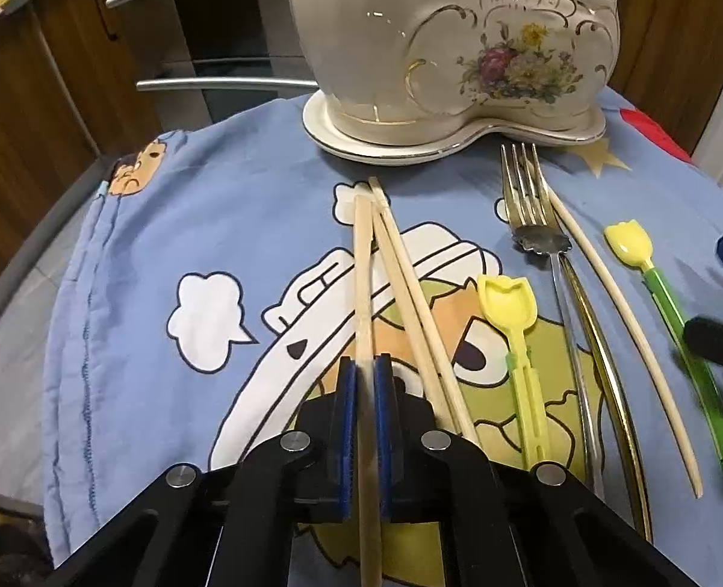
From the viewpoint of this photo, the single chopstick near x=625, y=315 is 12.9 cm away.
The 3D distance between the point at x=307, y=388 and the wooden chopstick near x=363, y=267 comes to 5.5 cm.
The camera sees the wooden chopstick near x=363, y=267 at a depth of 15.4 cm.
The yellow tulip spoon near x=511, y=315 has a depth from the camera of 13.6 cm.
